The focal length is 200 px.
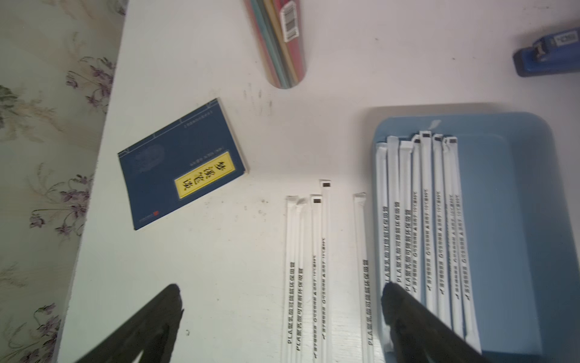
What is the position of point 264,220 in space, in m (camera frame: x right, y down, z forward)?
(-0.032, 0.055, 0.287)

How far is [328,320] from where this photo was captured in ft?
0.830

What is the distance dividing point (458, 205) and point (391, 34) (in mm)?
248

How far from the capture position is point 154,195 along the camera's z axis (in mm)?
305

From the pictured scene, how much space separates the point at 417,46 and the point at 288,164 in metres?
0.250

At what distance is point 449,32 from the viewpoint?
0.972ft

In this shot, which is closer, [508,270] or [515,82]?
[508,270]

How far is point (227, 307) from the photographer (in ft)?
0.896

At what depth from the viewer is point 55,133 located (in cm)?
34.0

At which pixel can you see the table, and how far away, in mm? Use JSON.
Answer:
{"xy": [219, 251], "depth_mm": 287}

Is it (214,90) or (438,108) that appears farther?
(214,90)

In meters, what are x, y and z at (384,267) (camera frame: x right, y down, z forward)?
(0.120, 0.102, 0.251)

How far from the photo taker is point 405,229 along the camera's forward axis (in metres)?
0.254

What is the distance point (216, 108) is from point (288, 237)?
216 mm

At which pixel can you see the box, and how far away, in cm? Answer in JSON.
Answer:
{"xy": [508, 235], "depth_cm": 24.0}

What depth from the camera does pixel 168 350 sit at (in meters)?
0.082

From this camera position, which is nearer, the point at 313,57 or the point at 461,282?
the point at 461,282

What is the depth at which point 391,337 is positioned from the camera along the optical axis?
0.091 meters

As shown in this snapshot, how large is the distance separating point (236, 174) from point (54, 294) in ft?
1.206
